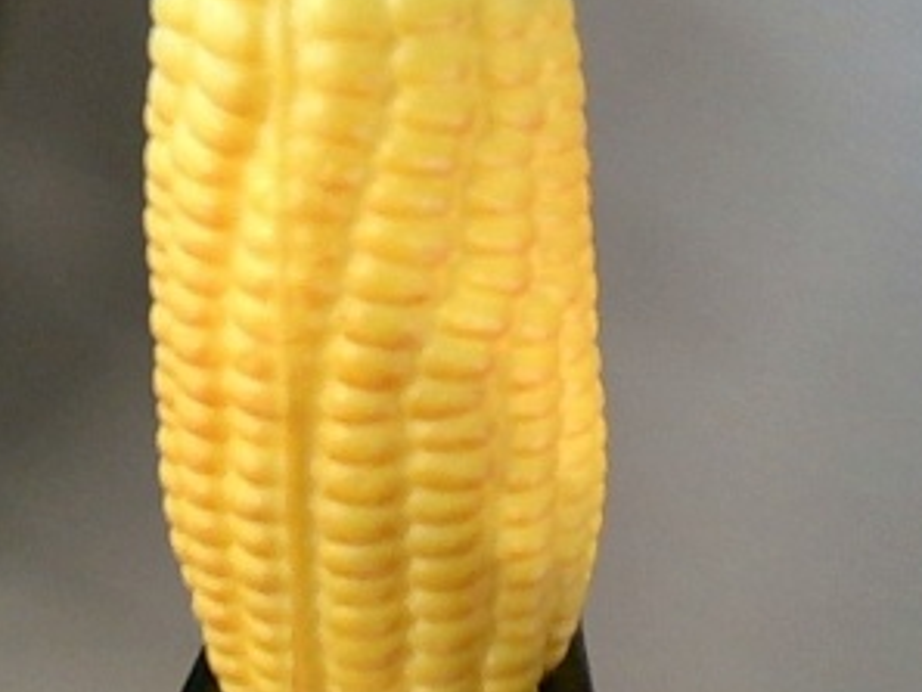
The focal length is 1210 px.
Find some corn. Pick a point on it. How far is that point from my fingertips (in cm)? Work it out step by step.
Where the fingertips would meet: at (400, 665), depth: about 16.4 cm
Corn: at (370, 256), depth: about 10.2 cm
Ahead = object depth - fingertip depth = 10.2 - 16.4 = -6.2 cm
Right of the fingertips: about 0.2 cm
Down from the fingertips: about -5.7 cm
Straight-line distance = sqrt(ahead^2 + right^2 + down^2) = sqrt((-6.2)^2 + 0.2^2 + (-5.7)^2) = 8.4 cm
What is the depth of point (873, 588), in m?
0.331
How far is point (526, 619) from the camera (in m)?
0.120
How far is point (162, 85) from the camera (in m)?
0.106
